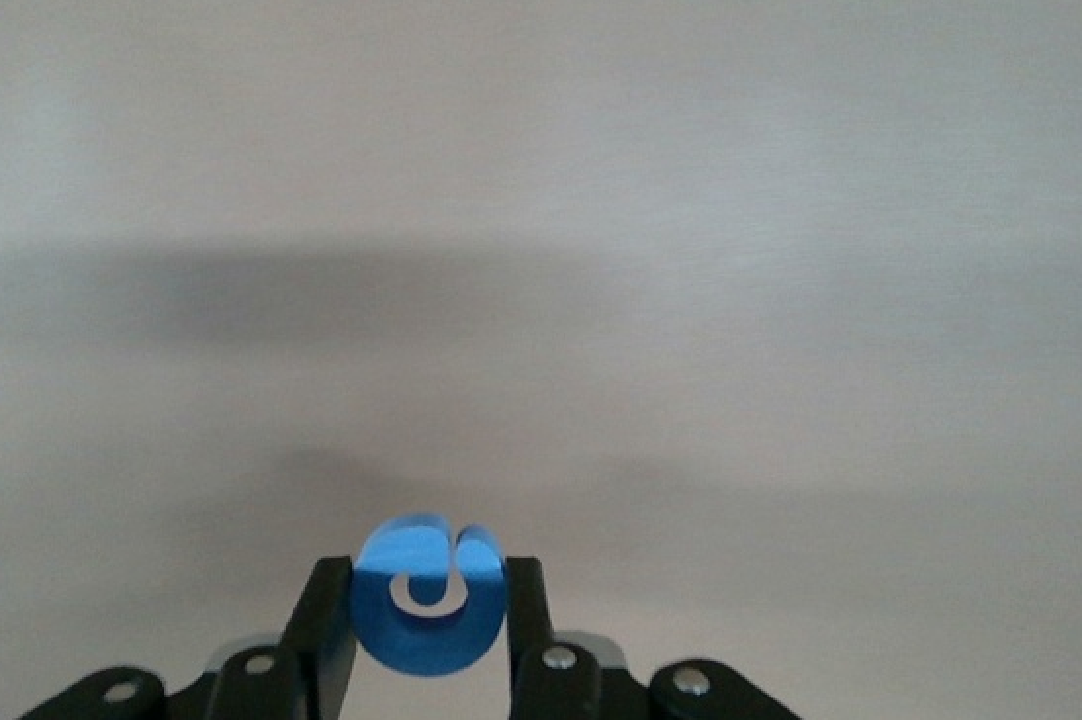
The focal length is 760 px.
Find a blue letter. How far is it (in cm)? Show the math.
Position in the image: (427, 595)
Endpoints: (428, 515), (428, 675)
Apparent size = 675 - 515 = 160 px
Physical size ≈ 3.2 cm
Distance = focal length × physical size / apparent size = 760 × 3.2 / 160 = 15.2 cm
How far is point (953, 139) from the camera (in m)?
0.216
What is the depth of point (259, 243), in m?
0.225
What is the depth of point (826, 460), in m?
0.225
